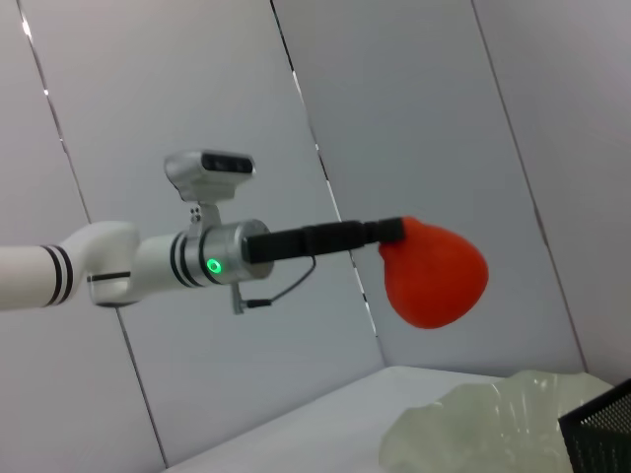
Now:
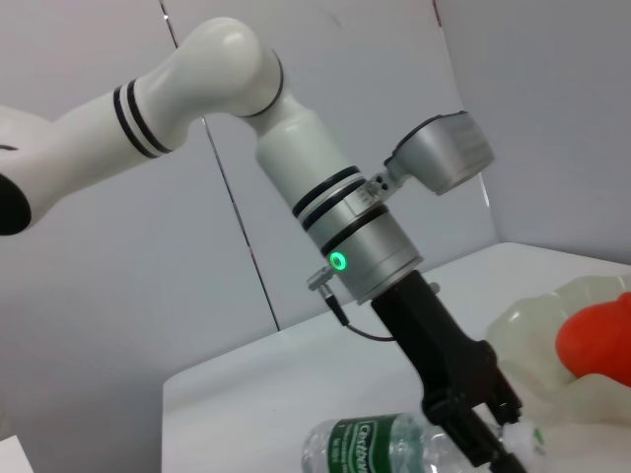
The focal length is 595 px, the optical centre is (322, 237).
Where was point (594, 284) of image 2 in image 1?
[472, 391]
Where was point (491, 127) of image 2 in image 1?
[372, 258]
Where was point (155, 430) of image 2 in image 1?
out of view
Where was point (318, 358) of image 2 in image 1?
out of view
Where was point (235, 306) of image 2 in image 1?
[118, 443]
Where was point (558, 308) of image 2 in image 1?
[443, 415]
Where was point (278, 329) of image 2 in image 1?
[166, 466]
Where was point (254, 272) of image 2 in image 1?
[142, 404]
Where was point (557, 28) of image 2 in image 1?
[422, 172]
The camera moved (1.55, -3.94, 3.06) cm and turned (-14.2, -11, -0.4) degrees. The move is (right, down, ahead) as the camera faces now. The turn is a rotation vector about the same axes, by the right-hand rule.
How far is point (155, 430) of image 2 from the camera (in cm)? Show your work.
Same point in image 1: out of view, so can't triangulate
Depth ≈ 91.9 cm
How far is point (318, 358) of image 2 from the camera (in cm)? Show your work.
Same point in image 1: out of view, so can't triangulate
Depth ≈ 78.2 cm
